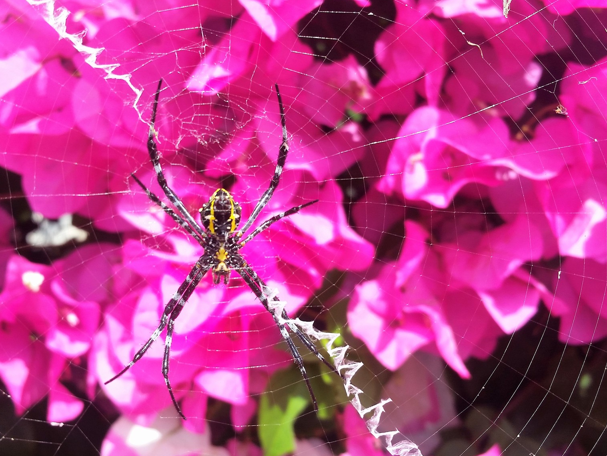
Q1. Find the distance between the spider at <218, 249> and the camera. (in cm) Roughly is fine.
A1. That's 12 cm.

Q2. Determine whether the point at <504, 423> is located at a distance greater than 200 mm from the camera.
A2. no

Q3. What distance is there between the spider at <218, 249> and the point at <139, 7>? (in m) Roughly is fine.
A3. About 0.05 m.

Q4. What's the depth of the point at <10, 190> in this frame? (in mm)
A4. It's about 94 mm away.

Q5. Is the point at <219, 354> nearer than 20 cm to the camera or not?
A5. yes

